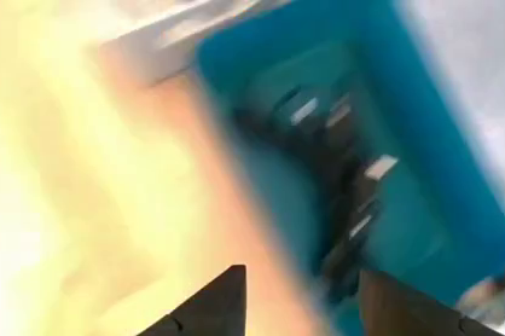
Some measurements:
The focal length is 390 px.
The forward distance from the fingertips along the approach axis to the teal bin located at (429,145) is 15 cm.
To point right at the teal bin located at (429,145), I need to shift 9 cm to the right and 1 cm up.
